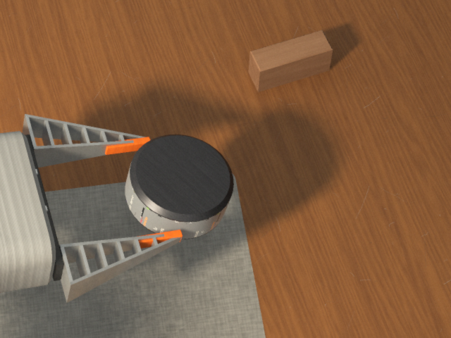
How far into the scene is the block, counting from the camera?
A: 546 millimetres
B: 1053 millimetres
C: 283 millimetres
B
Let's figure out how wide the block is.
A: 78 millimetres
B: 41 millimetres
B
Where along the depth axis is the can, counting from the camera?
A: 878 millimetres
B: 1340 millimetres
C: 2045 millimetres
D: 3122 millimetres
A
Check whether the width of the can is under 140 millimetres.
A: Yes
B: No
A
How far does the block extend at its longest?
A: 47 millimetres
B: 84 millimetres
B
